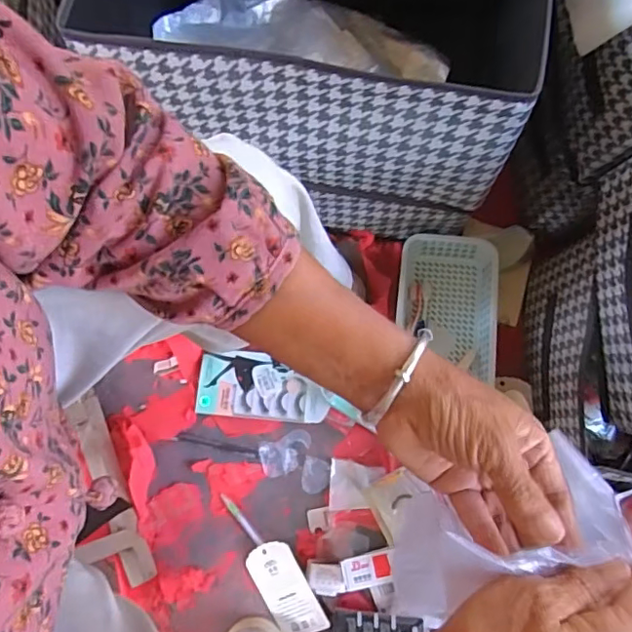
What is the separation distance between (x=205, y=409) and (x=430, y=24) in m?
0.597

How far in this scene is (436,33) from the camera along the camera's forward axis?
74.8 cm

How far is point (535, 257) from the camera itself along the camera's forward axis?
0.785 meters

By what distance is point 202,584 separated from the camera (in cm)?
70.8

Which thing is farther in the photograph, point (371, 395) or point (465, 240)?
point (465, 240)

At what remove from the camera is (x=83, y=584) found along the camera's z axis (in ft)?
1.284

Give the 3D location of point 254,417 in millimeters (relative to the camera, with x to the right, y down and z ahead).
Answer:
(-84, 142, 752)

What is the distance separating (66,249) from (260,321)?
9.9cm

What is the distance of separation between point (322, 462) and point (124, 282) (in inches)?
20.46

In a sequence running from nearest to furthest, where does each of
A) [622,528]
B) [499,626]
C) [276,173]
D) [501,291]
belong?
[499,626], [622,528], [276,173], [501,291]

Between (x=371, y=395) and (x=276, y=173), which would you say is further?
(x=276, y=173)

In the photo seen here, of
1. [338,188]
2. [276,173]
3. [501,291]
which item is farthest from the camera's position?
[501,291]

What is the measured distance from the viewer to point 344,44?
2.300 ft

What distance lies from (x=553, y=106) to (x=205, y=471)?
66.7 cm

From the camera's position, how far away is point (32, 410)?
10.64 inches

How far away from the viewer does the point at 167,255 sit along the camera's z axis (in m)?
0.266

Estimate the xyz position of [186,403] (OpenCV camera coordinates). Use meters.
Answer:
(-0.178, 0.123, 0.764)

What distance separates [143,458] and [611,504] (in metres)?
0.574

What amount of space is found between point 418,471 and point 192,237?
17.6cm

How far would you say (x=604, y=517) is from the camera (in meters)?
0.273

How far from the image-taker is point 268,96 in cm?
51.5

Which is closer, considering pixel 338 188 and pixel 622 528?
pixel 622 528

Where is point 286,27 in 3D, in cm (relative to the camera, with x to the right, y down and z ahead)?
(-3.5, -35.5, 69.9)
